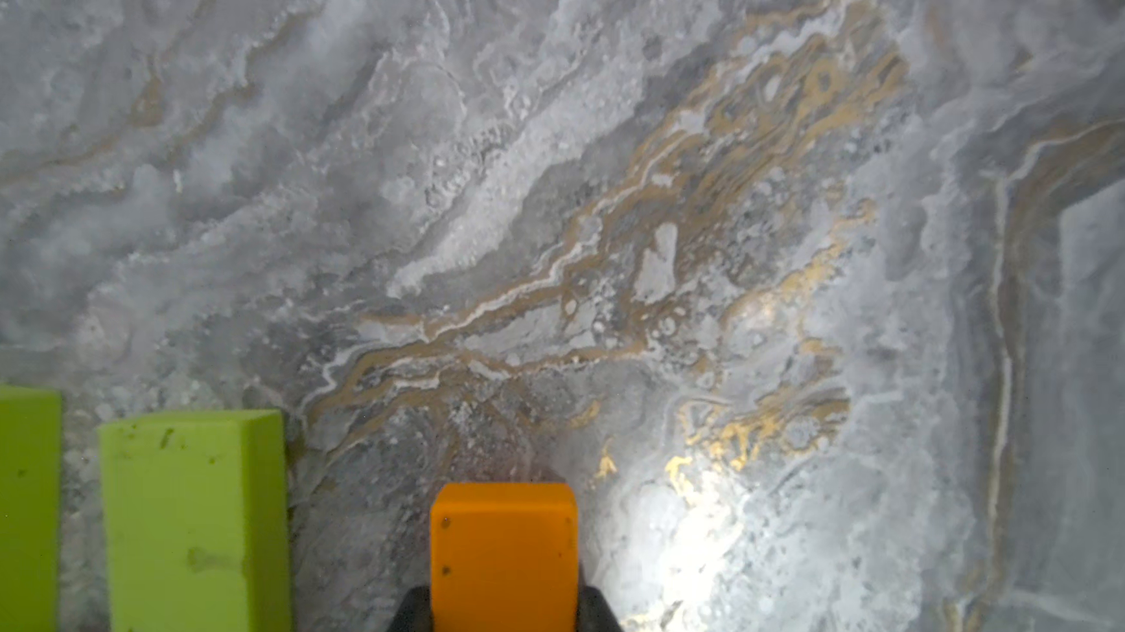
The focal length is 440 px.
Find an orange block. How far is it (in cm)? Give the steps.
Location: (505, 538)
Endpoints: (434, 629), (576, 630)
Apparent size = sqrt((576 - 434)**2 + (630 - 629)**2) = 142 px
Real size ~ 2.6 cm
Distance from the camera = focal length * real size / apparent size = 440 * 2.6 / 142 = 8.1 cm
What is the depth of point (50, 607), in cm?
9.6
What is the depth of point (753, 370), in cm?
9.1
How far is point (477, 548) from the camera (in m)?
0.080
